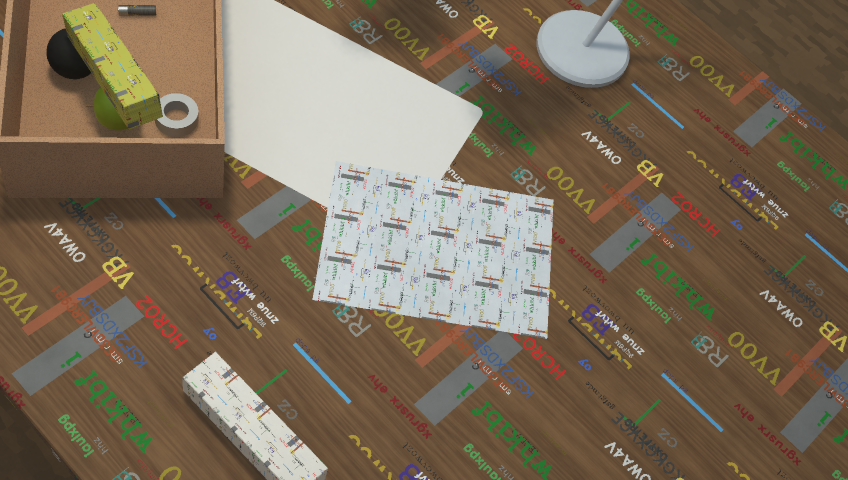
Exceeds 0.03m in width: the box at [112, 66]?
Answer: Yes.
